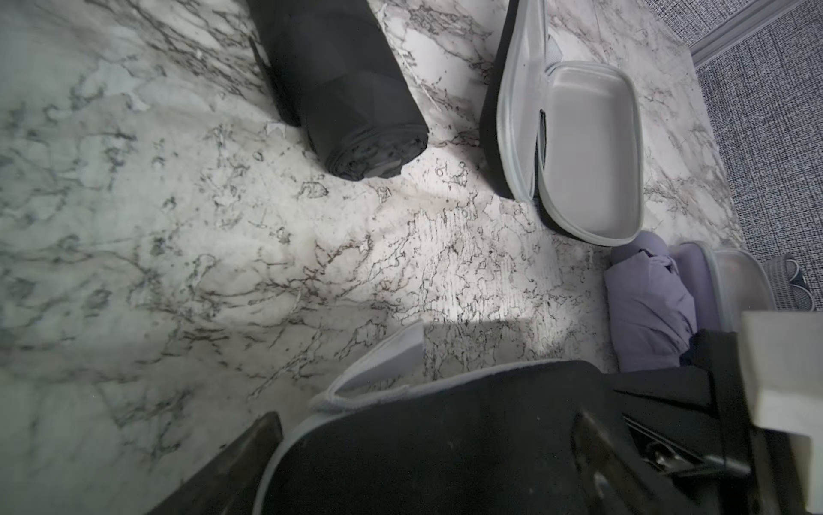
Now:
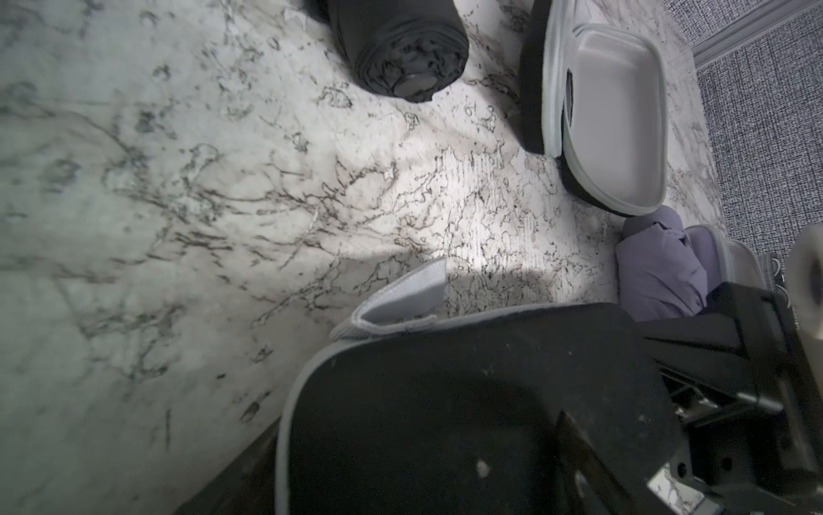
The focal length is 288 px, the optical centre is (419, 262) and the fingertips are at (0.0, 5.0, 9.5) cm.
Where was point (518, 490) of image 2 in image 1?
out of view
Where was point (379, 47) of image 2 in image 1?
[345, 151]
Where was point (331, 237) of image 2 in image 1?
[312, 312]
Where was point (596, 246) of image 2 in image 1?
[580, 274]
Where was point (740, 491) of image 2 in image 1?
out of view
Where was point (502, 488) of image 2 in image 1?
out of view
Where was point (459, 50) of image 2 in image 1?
[417, 137]
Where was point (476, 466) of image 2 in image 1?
out of view
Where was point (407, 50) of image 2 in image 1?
[368, 150]
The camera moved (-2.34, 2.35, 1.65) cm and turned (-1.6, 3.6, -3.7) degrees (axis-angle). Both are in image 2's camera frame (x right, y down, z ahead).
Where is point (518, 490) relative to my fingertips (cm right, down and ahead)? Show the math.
Same point in image 1: out of view, so can't triangulate
Depth by eye ≈ 7.7 cm
Right of the camera ≈ 2.6 cm
Down from the camera ≈ 5.7 cm
Offset = (right, down, depth) - fingertips = (2.6, 5.7, 7.7) - (0.0, 5.0, 9.5) = (2.6, 0.7, -1.8) cm
Between the fingers? maybe
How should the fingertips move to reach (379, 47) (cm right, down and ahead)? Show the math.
Same point in image 1: (345, 151)
Lens distortion: small
With the camera's turn undone = (345, 151) rotated by (1.6, -3.6, 3.7) degrees = (332, 134)
Shift in y = 134 - 47 = 87 px
Pixels from centre = 134 - 262 = -128 px
Depth = (focal length · move down - pixels from centre · move ahead) / shift = (288 · 2.35 - (-128) · 1.65) / 87 = (676.8 - (-211.2)) / 87 = 888 / 87 = 10.2 cm
Right of the camera ≈ -1.4 cm
Down from the camera ≈ -7.2 cm
Offset = (right, down, depth) - fingertips = (-1.4, -7.2, 10.2) - (0.0, 5.0, 9.5) = (-1.4, -12.2, 0.7) cm
Between the fingers? no
